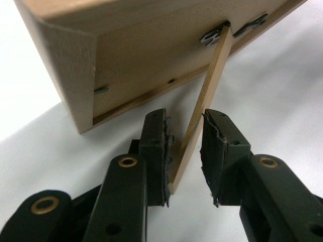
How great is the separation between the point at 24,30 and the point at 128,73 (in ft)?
0.489

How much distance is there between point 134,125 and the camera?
14.9 centimetres

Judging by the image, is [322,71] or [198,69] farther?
[322,71]

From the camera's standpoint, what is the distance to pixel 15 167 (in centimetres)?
12.7

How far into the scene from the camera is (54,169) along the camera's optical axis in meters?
0.129

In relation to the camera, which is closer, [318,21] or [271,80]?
[271,80]

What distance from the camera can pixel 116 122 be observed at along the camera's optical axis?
0.149 metres

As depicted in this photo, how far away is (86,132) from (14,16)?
0.138 m

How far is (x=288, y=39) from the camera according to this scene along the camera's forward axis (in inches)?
8.29

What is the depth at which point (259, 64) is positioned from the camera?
189 millimetres

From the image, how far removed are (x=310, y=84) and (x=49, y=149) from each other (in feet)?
0.680

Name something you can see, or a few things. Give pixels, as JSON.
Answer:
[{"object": "thin wooden strip", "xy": [202, 106]}]

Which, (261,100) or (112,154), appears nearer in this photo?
(112,154)

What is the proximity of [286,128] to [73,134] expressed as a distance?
0.488 ft

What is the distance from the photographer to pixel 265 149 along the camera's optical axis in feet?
0.483

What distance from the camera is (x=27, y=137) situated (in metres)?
0.138

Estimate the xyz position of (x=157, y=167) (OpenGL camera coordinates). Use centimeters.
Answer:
(-0.1, -1.5, -7.1)

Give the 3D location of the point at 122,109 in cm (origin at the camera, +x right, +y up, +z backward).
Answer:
(-2.6, 0.8, -14.6)
